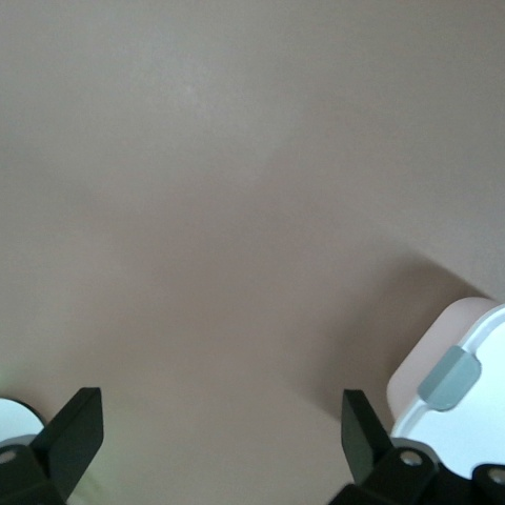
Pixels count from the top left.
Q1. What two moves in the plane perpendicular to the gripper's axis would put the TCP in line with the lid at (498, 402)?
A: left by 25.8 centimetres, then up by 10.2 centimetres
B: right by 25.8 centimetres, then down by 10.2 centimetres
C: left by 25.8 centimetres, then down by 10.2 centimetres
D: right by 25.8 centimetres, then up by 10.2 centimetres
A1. B

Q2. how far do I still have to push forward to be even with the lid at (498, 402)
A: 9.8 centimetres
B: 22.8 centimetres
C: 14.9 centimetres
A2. B

